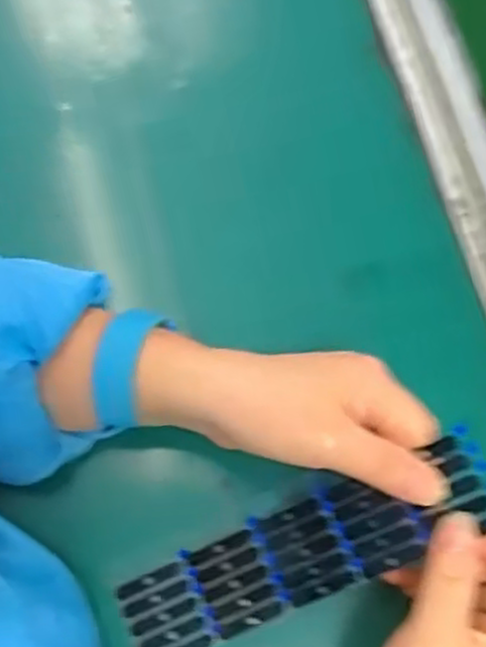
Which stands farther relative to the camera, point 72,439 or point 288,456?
point 72,439

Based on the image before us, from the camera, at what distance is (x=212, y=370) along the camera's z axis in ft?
1.169

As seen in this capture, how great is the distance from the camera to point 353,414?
0.347 m

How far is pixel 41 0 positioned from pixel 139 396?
100.2 centimetres

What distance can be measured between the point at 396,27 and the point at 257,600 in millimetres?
341

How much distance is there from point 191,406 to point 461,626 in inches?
5.78

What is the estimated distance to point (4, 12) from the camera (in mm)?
1239

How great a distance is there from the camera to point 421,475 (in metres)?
0.347

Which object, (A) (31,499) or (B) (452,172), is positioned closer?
(A) (31,499)

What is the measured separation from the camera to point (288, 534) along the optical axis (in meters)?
0.387

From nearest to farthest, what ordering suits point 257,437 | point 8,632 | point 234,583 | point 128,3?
point 8,632, point 257,437, point 234,583, point 128,3

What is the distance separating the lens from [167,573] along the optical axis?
15.38 inches

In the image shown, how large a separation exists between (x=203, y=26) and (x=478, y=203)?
0.766 metres

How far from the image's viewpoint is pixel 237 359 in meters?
0.362

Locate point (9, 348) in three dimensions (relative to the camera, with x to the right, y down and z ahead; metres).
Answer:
(-0.102, 0.011, 0.340)

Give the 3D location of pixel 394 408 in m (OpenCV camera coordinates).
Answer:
(0.068, 0.039, 0.358)

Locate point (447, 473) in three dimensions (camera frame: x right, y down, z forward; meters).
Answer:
(0.089, 0.066, 0.346)

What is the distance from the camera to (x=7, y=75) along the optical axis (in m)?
1.302

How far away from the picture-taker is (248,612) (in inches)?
15.08

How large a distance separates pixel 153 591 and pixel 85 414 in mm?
97

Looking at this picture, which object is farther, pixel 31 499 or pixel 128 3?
pixel 128 3

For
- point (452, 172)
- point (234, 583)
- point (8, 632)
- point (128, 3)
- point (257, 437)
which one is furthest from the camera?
point (128, 3)

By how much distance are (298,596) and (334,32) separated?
2.908 feet
